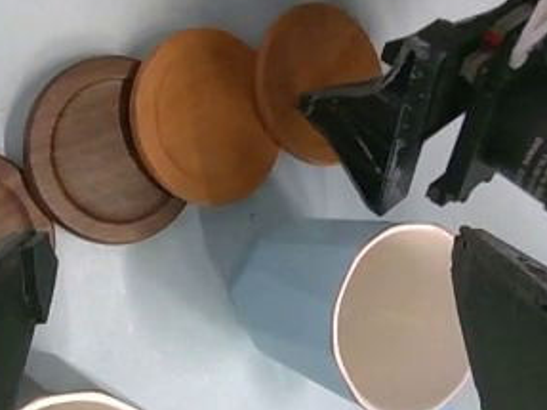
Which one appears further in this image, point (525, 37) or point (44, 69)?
point (44, 69)

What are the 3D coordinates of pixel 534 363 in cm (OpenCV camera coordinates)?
(3.7, 2.2, 10.8)

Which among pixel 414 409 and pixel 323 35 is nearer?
pixel 414 409

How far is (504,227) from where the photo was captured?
0.502 m

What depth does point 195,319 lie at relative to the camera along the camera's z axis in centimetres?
38.9

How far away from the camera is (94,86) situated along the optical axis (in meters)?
0.346

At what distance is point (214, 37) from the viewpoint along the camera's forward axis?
0.377 metres

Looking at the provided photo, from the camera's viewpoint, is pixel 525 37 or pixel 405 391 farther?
pixel 405 391

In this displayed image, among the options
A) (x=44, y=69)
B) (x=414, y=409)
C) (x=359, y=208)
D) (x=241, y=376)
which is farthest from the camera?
(x=359, y=208)

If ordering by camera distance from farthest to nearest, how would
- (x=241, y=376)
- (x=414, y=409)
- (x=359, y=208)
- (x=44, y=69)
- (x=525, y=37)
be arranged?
1. (x=359, y=208)
2. (x=241, y=376)
3. (x=44, y=69)
4. (x=414, y=409)
5. (x=525, y=37)

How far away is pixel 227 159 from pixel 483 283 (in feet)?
0.856

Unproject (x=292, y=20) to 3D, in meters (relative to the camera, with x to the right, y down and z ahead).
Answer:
(0.010, -0.101, 0.402)

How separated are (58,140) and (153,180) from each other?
0.051 meters

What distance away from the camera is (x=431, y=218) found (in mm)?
469

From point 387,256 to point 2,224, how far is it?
17.5cm

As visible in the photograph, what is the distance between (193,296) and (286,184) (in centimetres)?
8.1

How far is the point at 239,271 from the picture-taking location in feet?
1.288

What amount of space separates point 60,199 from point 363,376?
15.5 centimetres

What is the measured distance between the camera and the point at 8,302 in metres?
0.131

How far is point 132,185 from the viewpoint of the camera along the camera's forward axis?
0.357 metres

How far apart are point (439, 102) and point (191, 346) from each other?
0.586ft

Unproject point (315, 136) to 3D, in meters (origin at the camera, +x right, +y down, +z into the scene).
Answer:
(0.023, -0.038, 0.411)

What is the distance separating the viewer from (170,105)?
1.183 feet
